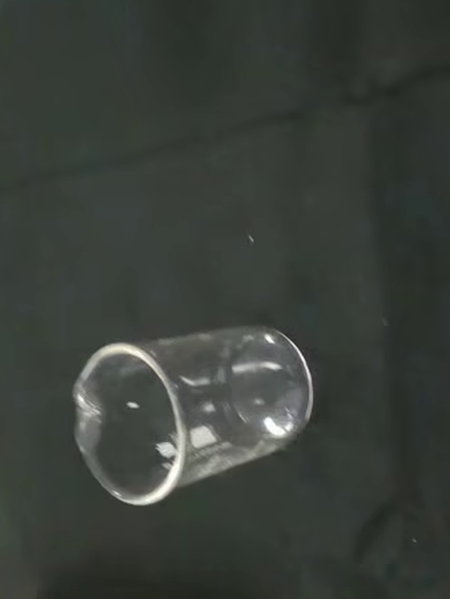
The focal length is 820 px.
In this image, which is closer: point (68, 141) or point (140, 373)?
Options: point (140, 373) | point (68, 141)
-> point (140, 373)
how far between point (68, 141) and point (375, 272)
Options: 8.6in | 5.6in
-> 8.6in
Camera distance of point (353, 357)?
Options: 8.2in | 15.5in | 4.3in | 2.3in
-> 15.5in
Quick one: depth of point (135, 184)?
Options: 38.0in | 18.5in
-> 18.5in
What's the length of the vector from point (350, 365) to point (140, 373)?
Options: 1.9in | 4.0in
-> 4.0in
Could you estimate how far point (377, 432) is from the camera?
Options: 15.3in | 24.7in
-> 15.3in
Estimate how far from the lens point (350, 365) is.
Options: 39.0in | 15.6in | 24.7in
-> 15.6in
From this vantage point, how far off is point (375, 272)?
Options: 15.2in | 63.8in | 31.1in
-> 15.2in
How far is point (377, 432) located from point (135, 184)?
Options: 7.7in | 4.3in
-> 7.7in
